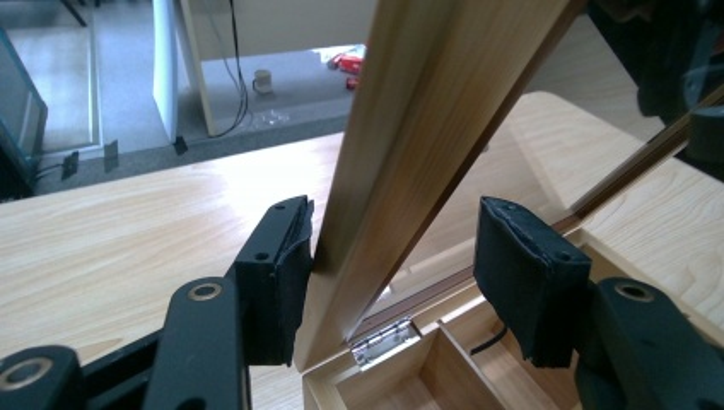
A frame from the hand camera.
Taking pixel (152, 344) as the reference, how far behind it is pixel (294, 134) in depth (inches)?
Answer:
roughly 65.2 inches
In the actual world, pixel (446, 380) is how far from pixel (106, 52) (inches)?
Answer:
roughly 108.2 inches
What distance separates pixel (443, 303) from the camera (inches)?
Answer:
roughly 8.6 inches
